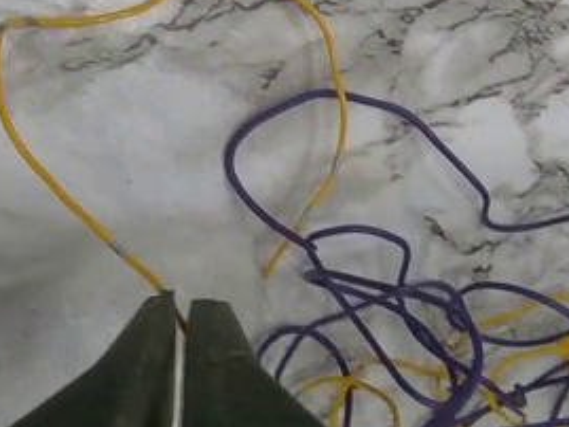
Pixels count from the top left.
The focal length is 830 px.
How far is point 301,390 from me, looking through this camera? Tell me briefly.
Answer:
Roughly 208 mm.
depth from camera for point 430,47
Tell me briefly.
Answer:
Estimated at 211 mm.
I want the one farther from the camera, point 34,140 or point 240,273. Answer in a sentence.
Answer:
That's point 240,273.
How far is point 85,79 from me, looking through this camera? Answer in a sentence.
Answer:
That's 168 mm.
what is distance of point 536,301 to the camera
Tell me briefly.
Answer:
Looks like 245 mm.
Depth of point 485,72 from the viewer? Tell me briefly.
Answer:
Looks like 221 mm.
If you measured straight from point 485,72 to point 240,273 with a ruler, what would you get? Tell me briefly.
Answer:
Looks like 85 mm.
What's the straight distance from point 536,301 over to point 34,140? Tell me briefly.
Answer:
Looks like 152 mm.
